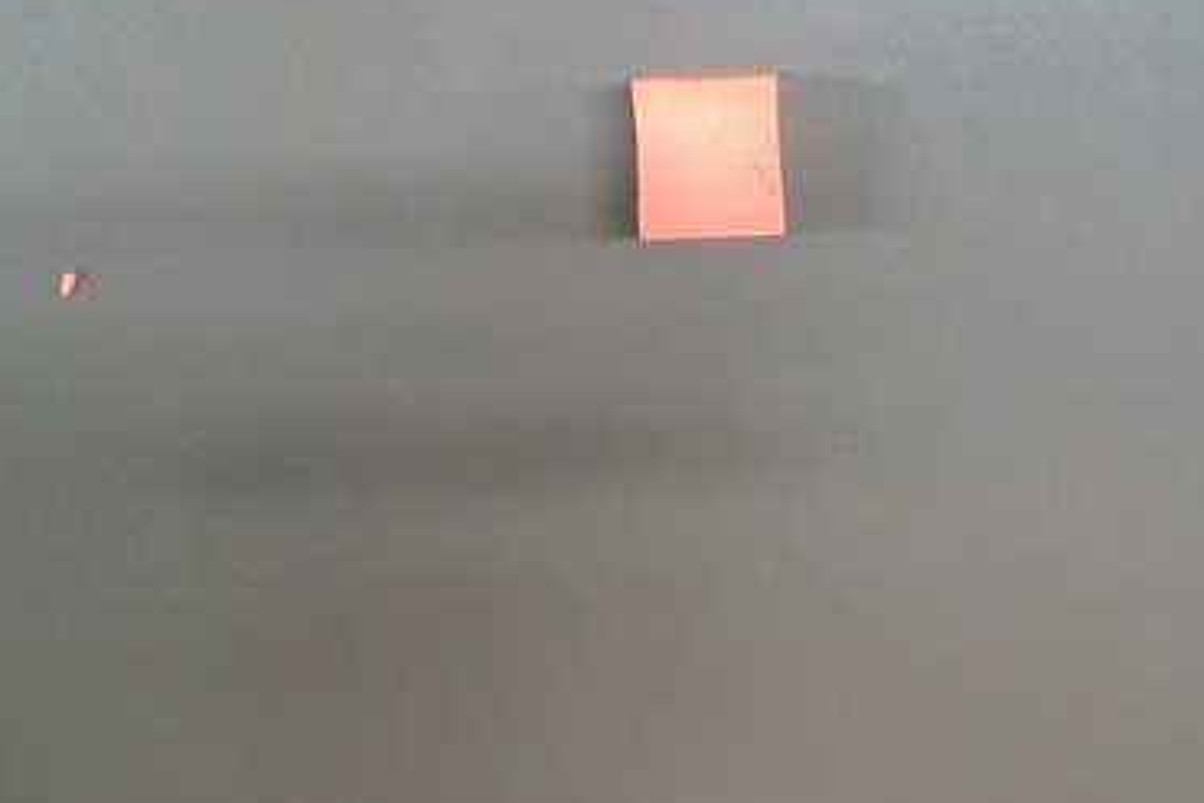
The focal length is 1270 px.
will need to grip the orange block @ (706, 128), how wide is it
around 0.056 m
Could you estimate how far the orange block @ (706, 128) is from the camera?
around 0.505 m
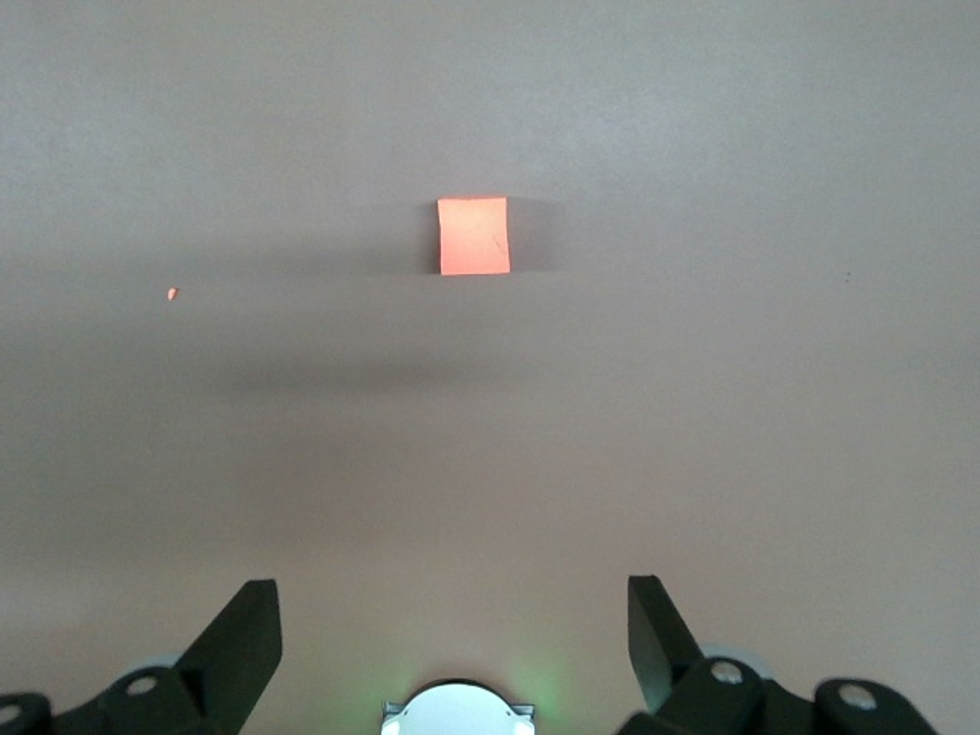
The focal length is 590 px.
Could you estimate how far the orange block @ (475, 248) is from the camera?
around 0.504 m
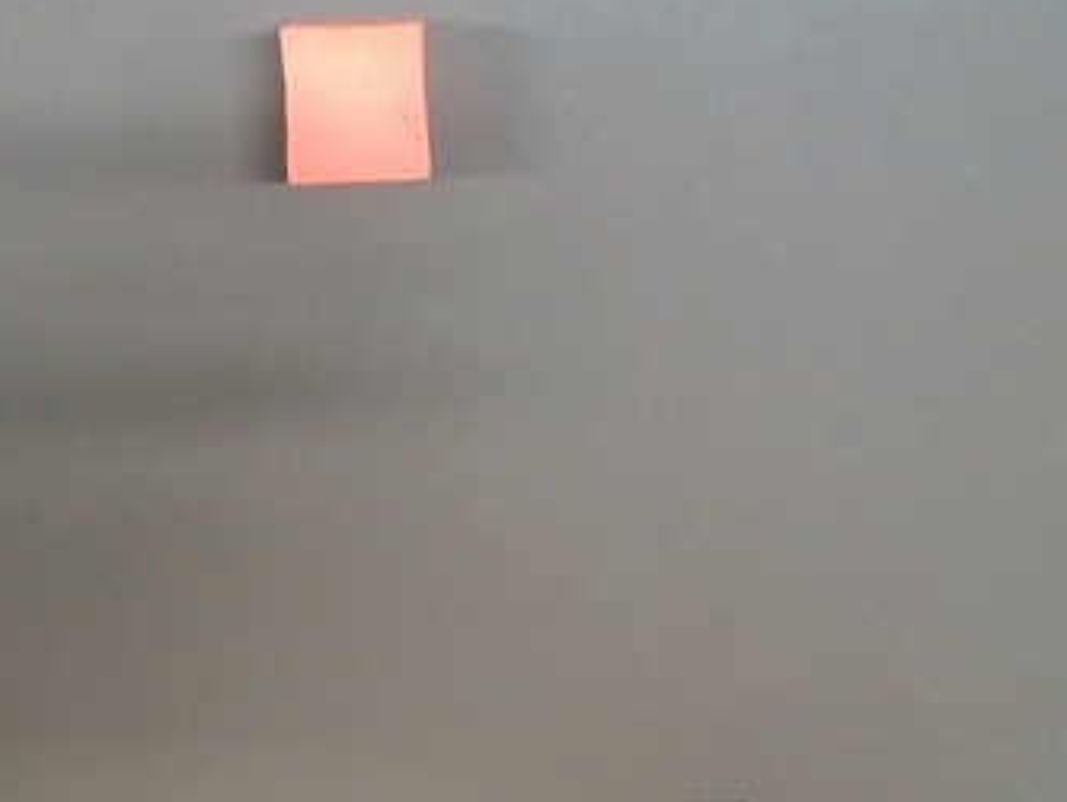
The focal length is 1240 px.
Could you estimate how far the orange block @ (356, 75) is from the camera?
around 0.504 m
